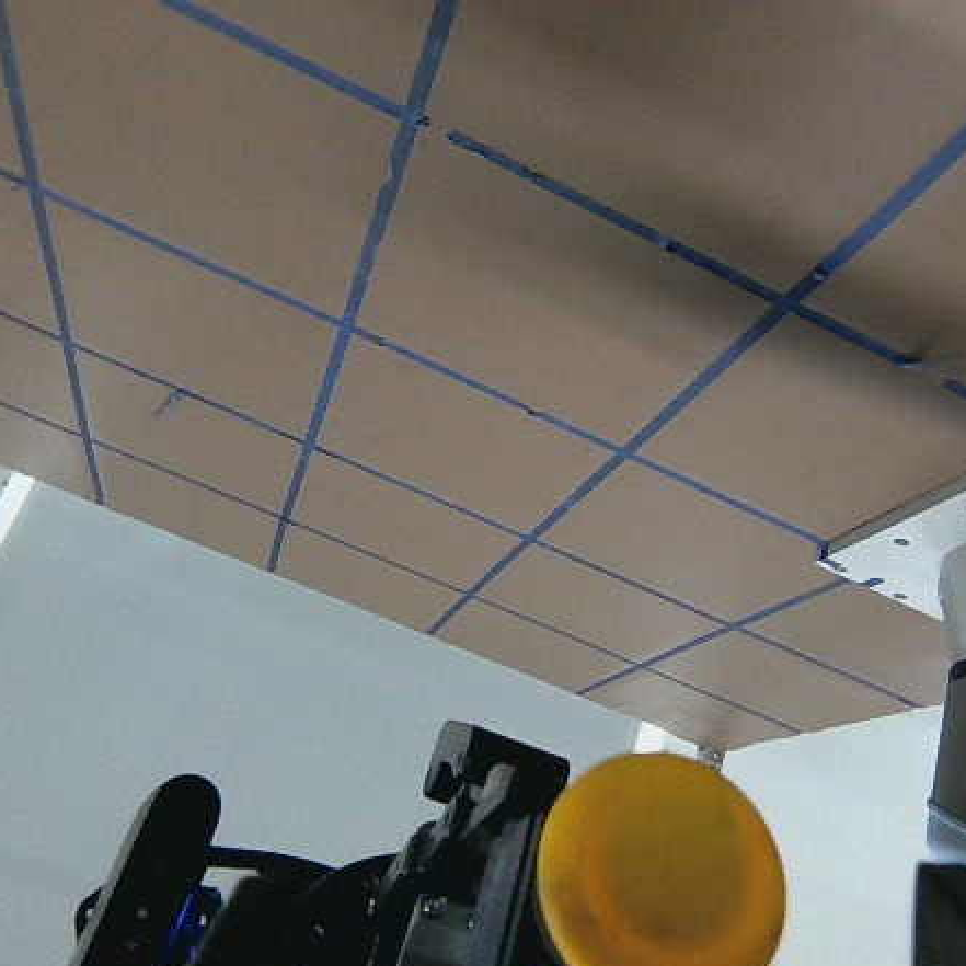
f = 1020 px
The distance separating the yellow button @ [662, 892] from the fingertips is 10 mm.
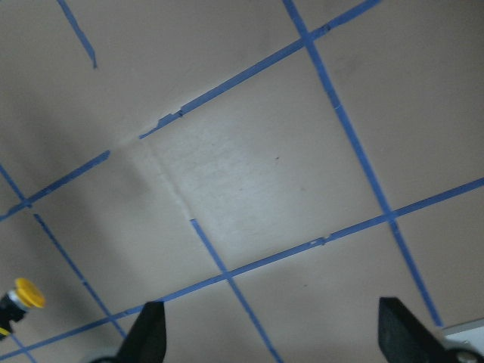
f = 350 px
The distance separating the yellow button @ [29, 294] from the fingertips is 397 mm.
